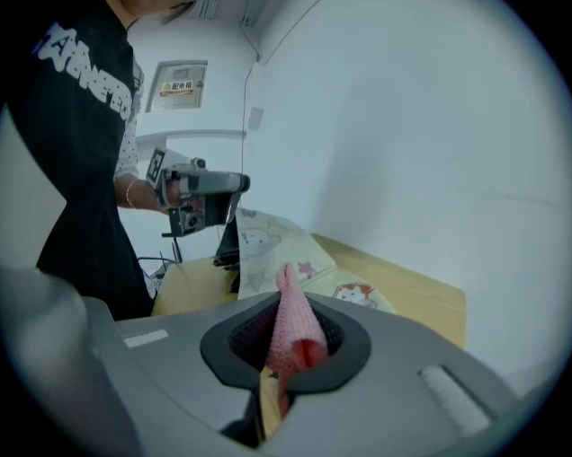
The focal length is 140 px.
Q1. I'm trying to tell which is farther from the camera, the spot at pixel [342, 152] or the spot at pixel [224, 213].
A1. The spot at pixel [342, 152]

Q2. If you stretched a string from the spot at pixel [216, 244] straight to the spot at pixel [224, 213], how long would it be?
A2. About 1.06 meters

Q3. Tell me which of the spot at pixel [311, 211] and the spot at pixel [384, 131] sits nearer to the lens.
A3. The spot at pixel [384, 131]

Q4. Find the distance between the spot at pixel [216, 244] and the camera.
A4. About 1.14 meters

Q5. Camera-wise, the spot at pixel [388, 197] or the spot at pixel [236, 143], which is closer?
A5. The spot at pixel [388, 197]

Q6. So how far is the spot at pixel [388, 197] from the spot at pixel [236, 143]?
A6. About 1.19 meters

